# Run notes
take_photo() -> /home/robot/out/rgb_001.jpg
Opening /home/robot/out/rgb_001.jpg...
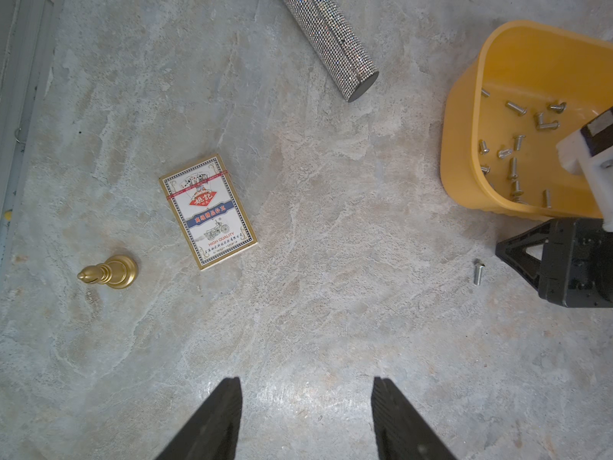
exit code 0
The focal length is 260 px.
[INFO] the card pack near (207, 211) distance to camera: 23.5 centimeters
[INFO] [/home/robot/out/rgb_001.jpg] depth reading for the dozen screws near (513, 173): 28.6 centimeters
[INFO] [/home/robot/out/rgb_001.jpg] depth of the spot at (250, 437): 24.4 centimeters
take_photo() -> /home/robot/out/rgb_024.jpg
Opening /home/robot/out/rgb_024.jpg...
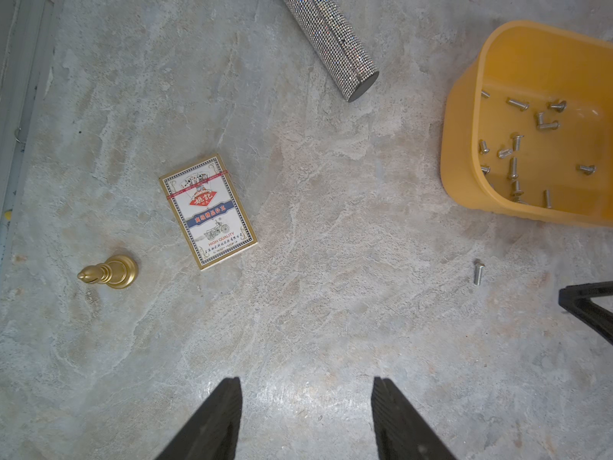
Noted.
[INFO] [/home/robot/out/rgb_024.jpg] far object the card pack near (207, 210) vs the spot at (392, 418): the card pack near (207, 210)
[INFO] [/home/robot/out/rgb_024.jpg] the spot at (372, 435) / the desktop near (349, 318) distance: 11.5 centimeters
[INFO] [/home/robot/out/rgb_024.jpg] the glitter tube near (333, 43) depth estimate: 24.1 centimeters
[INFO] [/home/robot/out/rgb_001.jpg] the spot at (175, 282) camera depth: 24.5 centimeters
